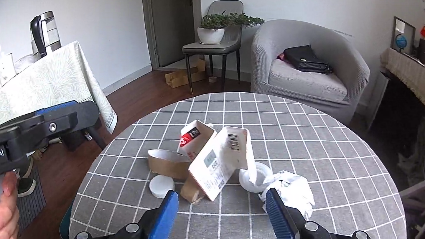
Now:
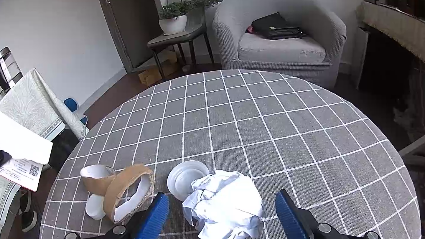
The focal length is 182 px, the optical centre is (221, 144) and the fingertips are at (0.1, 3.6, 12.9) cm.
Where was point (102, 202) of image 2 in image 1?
[172, 183]
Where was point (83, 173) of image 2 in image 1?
[152, 155]
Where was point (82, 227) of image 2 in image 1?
[140, 203]
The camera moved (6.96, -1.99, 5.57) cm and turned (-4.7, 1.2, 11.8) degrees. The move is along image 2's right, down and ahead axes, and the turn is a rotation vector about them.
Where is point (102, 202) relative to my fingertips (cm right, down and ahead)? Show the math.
Match in image 1: (172, 183)
Lens distortion: too large to triangulate
Estimated depth: about 15.4 cm
Right of the camera: about -12.6 cm
Down from the camera: about 6.1 cm
Offset = (right, down, depth) - fingertips = (-12.6, 6.1, 15.4) - (0.1, 3.6, 12.9) = (-12.7, 2.5, 2.5) cm
Between the fingers? no
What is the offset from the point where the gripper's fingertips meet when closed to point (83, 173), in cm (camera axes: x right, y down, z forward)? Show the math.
Match in image 1: (152, 155)
Lens distortion: too large to triangulate
Estimated depth: about 16.5 cm
Right of the camera: about -16.1 cm
Down from the camera: about 3.4 cm
Offset = (right, down, depth) - fingertips = (-16.1, 3.4, 16.5) - (0.1, 3.6, 12.9) = (-16.2, -0.2, 3.6) cm
Between the fingers? no
